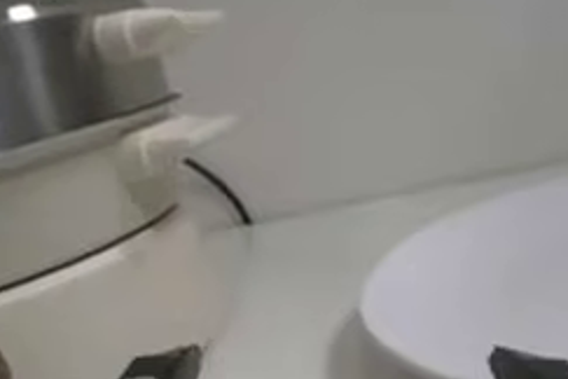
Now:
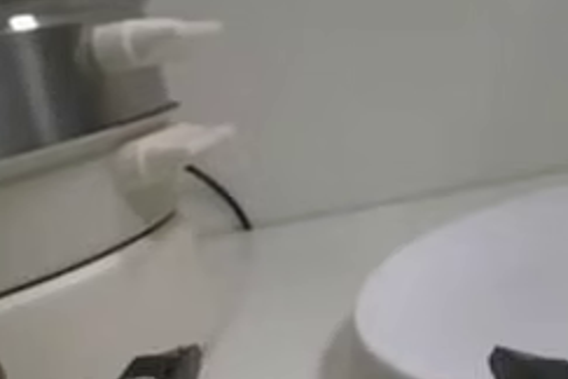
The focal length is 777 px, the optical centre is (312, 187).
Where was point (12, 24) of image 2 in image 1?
[11, 14]
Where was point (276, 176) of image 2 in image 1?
[276, 170]
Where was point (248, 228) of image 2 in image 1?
[249, 222]
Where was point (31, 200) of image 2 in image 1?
[33, 192]
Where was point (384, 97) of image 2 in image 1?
[384, 88]
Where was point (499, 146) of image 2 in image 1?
[499, 137]
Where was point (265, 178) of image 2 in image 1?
[265, 172]
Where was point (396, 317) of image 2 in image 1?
[401, 306]
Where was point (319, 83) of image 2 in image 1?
[318, 75]
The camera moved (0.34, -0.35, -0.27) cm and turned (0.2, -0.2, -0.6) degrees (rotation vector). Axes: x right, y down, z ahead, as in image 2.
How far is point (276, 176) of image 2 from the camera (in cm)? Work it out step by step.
Match in image 1: (276, 170)
Lens distortion: small
Corrected for the turn = (276, 170) rotated by (-0.2, 0.2, 0.6) degrees = (279, 172)
Parallax in y = 172 - 176 = -4 px, too small to triangulate
Depth by eye ≈ 76.5 cm
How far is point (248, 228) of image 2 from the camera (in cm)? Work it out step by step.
Match in image 1: (249, 222)
Lens distortion: small
Corrected for the turn = (249, 222) rotated by (-0.2, 0.2, 0.6) degrees = (251, 224)
Parallax in y = 224 - 228 = -4 px, too small to triangulate
Depth by eye ≈ 76.8 cm
